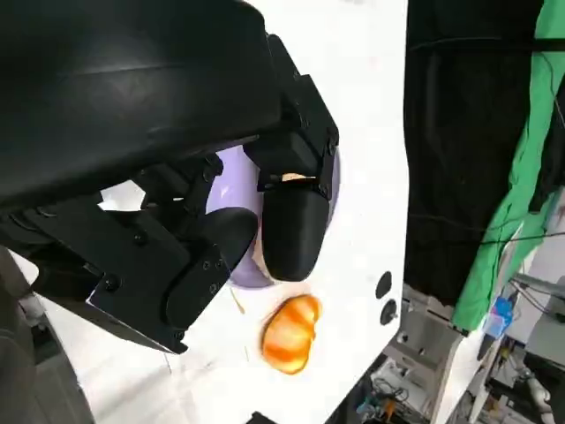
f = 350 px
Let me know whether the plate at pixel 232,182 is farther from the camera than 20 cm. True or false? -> True
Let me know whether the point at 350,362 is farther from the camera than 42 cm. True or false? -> True
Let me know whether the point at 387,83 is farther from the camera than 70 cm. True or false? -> False
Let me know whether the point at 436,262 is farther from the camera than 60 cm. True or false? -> True
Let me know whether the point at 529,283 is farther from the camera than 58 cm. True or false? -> True
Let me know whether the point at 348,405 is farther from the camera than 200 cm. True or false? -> False
